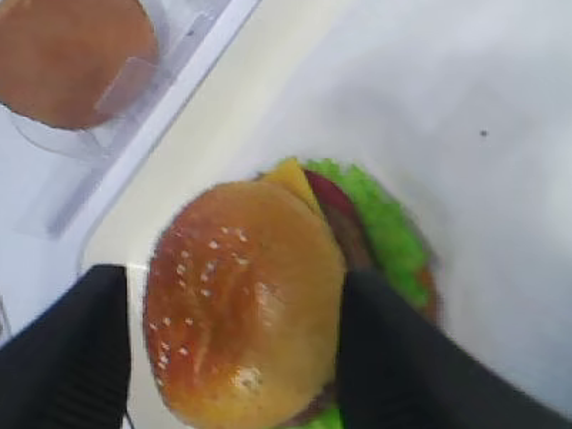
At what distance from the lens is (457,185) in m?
0.28

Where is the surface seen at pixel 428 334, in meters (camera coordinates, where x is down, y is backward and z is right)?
(0.016, -0.097, 0.019)

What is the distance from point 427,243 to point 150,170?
159 millimetres

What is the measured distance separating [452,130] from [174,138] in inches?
5.84

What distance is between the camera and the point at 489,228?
0.872 ft

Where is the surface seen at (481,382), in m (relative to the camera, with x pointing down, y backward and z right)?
(0.019, -0.085, 0.023)

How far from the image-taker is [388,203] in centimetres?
26.9

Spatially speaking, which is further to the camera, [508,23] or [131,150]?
[131,150]

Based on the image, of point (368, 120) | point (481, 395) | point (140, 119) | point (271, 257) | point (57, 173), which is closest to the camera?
point (481, 395)

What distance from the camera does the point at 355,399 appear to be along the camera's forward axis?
11.0 centimetres

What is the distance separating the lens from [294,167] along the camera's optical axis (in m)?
0.27

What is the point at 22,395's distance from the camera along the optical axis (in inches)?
2.97

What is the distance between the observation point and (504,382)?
0.282 feet

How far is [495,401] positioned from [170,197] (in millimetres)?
314

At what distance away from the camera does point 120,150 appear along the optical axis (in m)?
0.43

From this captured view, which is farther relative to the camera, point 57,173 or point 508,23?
point 57,173

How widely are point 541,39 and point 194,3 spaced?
0.680ft

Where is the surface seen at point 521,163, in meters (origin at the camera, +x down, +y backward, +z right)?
(-0.019, -0.262, 0.086)

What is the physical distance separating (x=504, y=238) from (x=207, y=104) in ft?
0.54

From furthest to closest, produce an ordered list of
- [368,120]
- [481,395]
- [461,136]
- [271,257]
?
[368,120] → [461,136] → [271,257] → [481,395]

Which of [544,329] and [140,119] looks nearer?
[544,329]

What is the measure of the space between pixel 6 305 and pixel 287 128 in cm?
26.5

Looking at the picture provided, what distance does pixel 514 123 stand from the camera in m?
0.27
